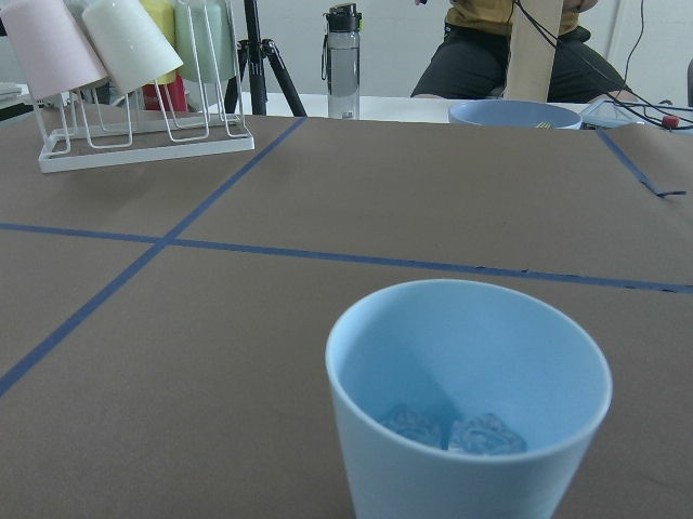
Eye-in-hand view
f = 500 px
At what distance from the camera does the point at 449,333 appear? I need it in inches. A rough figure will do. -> Close to 7 inches.
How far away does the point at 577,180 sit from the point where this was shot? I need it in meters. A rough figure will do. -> The point at 577,180 sits about 0.50 meters away.
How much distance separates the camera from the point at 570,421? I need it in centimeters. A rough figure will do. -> Somewhere near 15 centimeters.
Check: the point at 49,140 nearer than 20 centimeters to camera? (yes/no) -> no
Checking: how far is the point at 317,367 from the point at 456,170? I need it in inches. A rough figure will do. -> Around 13 inches, point to point.
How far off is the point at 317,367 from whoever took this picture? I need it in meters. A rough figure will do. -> Depth: 0.26 meters.
